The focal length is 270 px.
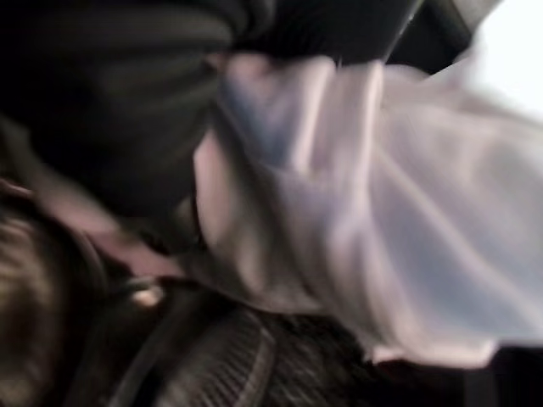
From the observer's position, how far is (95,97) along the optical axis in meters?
0.068

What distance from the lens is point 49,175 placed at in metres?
0.107

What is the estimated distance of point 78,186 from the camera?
0.349 ft

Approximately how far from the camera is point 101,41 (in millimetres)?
60

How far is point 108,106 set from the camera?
6.9cm

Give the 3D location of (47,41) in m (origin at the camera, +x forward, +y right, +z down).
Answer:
(0.059, -0.047, -0.039)

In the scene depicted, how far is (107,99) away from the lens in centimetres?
6.8

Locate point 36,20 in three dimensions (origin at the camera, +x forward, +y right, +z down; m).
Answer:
(0.057, -0.048, -0.042)

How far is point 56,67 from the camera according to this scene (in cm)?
6.3

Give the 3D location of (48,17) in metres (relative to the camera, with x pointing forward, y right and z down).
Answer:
(0.056, -0.045, -0.043)

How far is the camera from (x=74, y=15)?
0.056m

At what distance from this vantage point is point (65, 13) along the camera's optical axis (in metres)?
0.056
